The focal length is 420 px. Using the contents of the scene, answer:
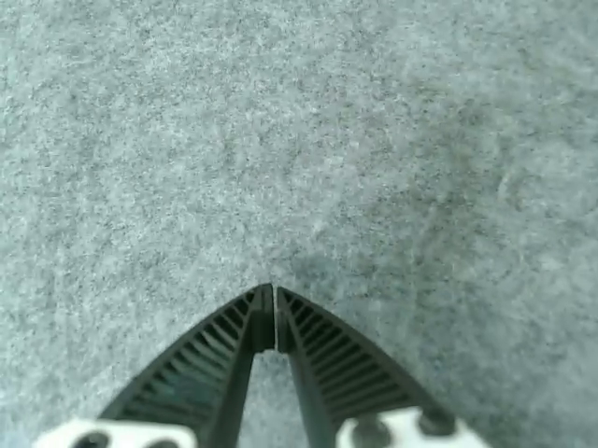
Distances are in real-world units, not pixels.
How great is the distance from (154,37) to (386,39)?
111mm

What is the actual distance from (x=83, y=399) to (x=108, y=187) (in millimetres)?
85

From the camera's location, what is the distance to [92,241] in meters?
0.175

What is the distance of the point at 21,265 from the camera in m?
0.175

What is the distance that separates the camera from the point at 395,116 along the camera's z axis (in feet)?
0.579

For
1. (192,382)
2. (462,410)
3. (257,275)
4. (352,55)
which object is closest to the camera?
(192,382)

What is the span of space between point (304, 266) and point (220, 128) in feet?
0.236

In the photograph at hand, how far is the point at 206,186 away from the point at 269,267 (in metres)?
0.045

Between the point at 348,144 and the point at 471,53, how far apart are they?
67 mm

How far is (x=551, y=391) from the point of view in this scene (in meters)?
0.139

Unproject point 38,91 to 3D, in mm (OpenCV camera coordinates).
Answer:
(-124, -64, 202)

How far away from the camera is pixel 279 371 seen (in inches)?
5.94

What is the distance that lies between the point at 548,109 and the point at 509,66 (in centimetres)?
2.4

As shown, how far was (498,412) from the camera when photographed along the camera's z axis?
139mm

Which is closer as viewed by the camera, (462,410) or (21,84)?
(462,410)

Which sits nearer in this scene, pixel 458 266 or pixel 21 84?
pixel 458 266

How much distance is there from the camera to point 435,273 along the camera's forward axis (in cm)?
15.5

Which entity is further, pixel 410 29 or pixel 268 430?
pixel 410 29

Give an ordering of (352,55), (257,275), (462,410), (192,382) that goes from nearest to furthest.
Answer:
(192,382)
(462,410)
(257,275)
(352,55)

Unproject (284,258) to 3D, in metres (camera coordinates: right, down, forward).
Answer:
(-0.005, 0.013, 0.164)

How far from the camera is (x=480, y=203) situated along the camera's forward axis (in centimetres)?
16.1

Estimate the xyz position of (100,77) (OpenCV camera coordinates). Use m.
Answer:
(-0.093, -0.070, 0.201)

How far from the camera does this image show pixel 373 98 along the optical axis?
0.180m
